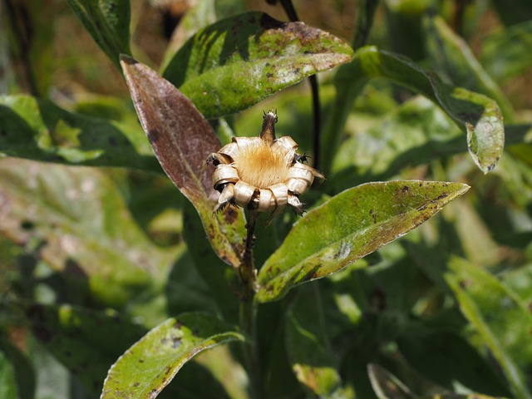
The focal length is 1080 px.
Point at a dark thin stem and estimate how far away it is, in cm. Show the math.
Pixel: (316, 121)
Edges: (314, 75), (318, 169)
Span in the image = √((318 − 314)² + (169 − 75)²) = 94 px
Physical span ≈ 2.9 cm
Distance = focal length × physical span / span in the image = 1080 × 2.9 / 94 = 33.3 cm
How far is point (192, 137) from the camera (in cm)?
28.5
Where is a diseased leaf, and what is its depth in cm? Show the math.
Pixel: (350, 230)
Edges: (258, 278), (461, 184)
Span in the image = √((461 − 258)² + (278 − 184)²) = 224 px
Physical span ≈ 5.5 cm
Distance = focal length × physical span / span in the image = 1080 × 5.5 / 224 = 26.5 cm
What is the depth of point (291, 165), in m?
0.257
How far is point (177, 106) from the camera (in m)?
0.284
